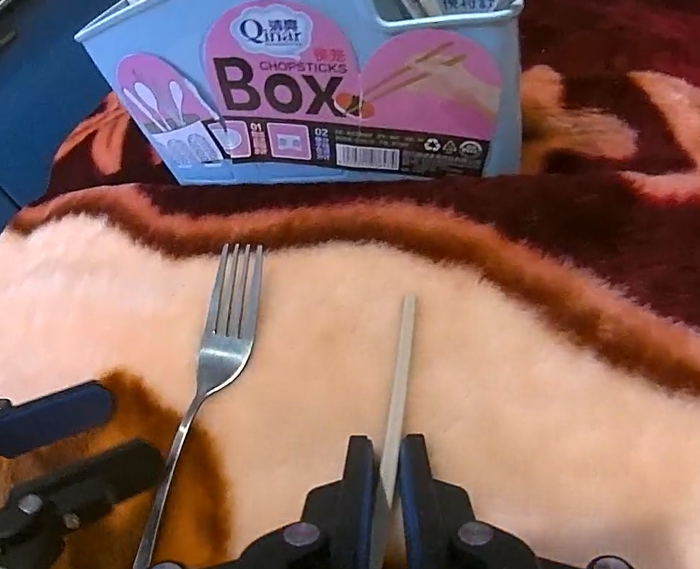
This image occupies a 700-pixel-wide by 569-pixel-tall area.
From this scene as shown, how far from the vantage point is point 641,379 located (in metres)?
0.107

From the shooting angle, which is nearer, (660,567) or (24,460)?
(660,567)

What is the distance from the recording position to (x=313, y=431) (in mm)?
129

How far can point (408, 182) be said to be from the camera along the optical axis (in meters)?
0.179

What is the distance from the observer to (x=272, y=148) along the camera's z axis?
0.611 feet

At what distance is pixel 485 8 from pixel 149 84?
0.148 m

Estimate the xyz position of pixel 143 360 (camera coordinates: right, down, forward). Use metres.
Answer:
(-0.085, 0.029, 0.166)

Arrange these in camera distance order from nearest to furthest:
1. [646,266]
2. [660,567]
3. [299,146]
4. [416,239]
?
1. [660,567]
2. [646,266]
3. [416,239]
4. [299,146]

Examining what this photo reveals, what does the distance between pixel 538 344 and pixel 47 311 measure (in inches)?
9.61

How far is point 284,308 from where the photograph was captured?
15.7cm

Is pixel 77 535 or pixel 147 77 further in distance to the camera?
pixel 147 77

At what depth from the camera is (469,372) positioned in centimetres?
12.5

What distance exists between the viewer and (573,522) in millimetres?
92

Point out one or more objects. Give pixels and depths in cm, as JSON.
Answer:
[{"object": "plush blanket", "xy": [635, 428], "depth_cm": 10.0}, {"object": "steel fork", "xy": [229, 341], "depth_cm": 15.5}, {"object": "light blue utensil box", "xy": [309, 109], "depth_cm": 16.4}, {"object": "pale chopstick", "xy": [399, 370], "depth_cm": 12.8}]

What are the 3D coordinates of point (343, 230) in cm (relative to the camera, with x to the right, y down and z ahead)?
(-0.3, -2.1, 17.1)

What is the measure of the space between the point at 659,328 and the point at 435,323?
0.073m

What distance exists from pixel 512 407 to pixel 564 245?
0.199 ft

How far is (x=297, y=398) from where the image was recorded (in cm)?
13.7
